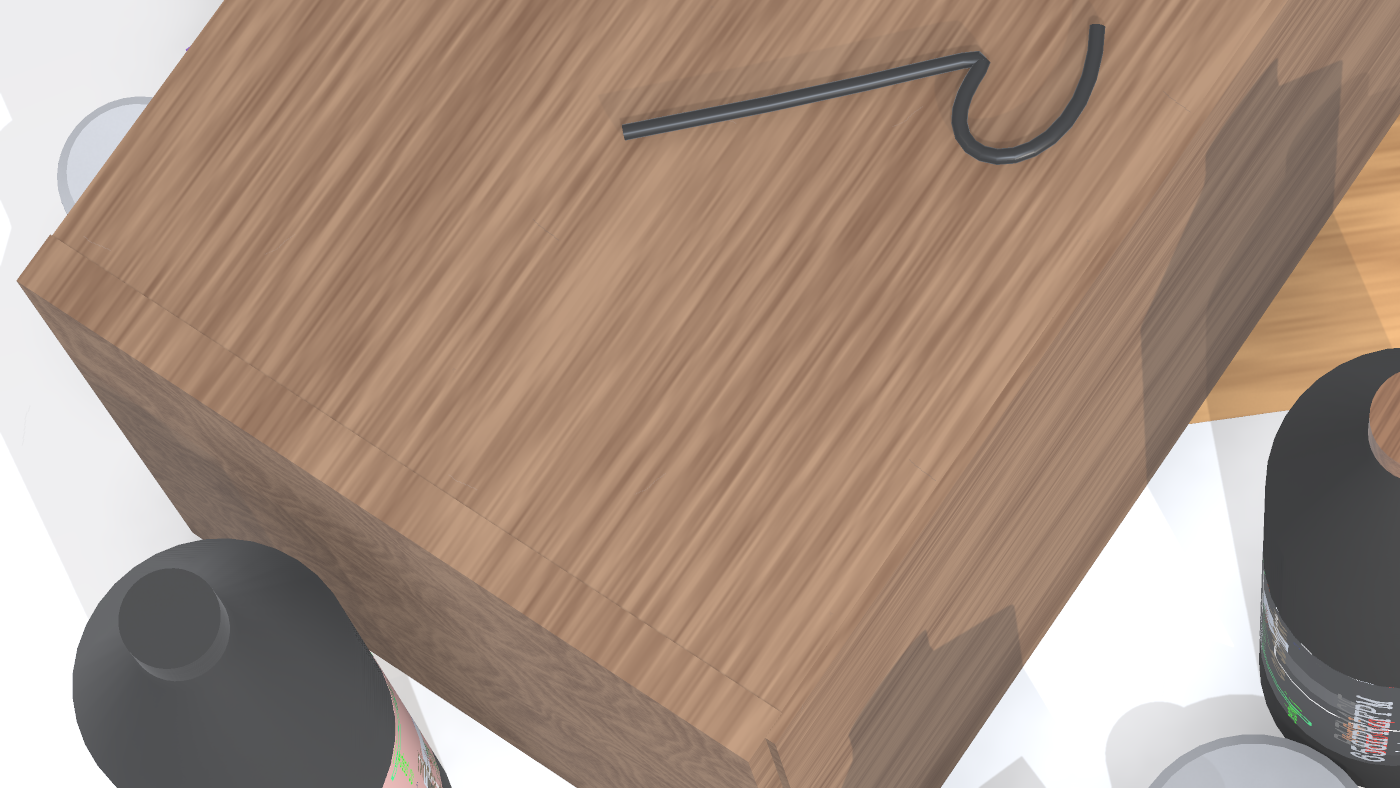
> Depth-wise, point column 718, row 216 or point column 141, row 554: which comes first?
point column 718, row 216
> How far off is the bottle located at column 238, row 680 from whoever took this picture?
roughly 1.65 m
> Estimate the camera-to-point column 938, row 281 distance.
roughly 1.64 m
